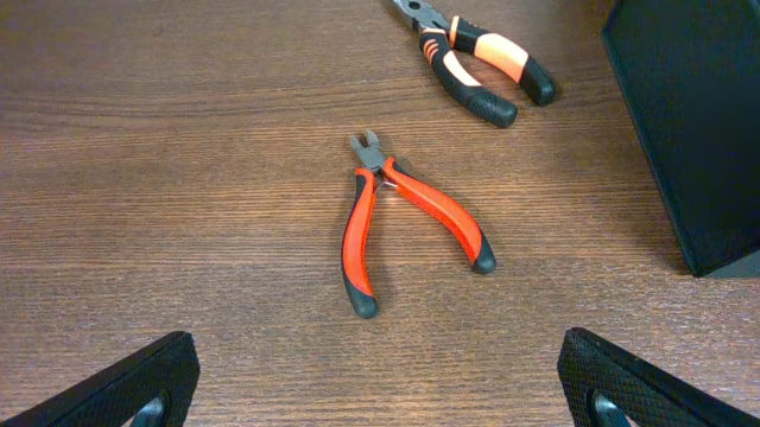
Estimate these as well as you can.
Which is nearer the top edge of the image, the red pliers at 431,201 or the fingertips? The red pliers at 431,201 is nearer the top of the image than the fingertips.
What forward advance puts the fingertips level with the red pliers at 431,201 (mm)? Looks like 114 millimetres.
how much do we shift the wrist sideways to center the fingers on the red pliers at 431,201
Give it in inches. About 1.1 inches right.
